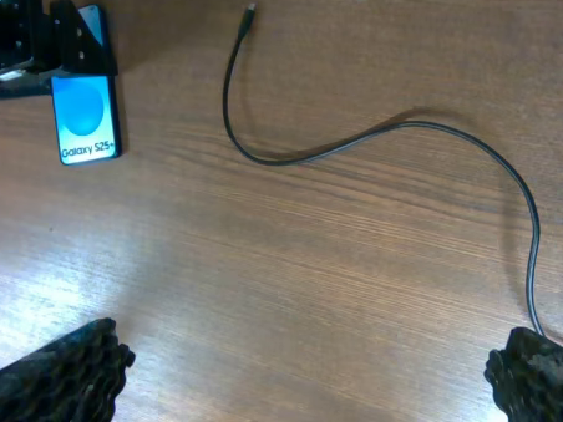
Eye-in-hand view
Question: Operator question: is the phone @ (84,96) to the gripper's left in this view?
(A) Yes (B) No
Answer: A

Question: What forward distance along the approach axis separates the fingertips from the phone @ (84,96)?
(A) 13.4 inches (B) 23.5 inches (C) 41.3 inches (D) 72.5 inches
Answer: A

